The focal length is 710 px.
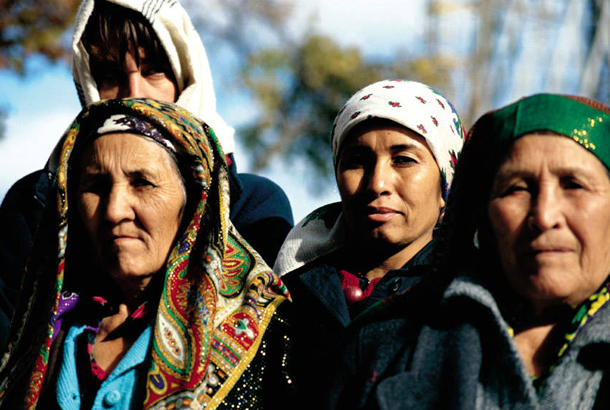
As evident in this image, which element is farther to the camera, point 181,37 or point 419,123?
point 181,37

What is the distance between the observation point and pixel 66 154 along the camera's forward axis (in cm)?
268

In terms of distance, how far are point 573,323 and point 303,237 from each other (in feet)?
4.25

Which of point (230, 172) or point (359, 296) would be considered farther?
point (230, 172)

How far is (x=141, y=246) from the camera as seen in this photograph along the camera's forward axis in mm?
2607

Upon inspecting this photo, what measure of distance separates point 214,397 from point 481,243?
1.04m

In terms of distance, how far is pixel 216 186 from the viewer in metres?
2.78

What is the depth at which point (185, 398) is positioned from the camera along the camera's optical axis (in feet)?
7.71

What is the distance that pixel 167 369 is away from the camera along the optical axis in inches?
94.7

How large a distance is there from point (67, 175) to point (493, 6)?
19707 millimetres

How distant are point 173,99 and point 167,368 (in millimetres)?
1595

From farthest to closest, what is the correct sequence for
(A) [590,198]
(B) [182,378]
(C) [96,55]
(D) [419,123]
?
(C) [96,55] → (D) [419,123] → (B) [182,378] → (A) [590,198]

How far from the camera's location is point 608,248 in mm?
1992

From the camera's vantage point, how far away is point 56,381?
2.51m

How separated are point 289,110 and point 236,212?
1613 cm

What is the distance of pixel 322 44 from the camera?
1920cm

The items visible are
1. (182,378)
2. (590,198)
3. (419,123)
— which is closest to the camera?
(590,198)

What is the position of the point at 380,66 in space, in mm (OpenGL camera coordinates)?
(2053, 3747, -19176)

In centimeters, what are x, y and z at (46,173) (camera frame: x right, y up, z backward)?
(-119, 14, -323)

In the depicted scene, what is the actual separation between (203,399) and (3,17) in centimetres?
755

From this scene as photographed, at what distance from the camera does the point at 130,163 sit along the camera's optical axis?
8.55 ft

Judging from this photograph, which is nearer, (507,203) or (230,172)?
(507,203)

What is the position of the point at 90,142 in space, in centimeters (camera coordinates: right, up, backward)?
(-83, 24, -272)
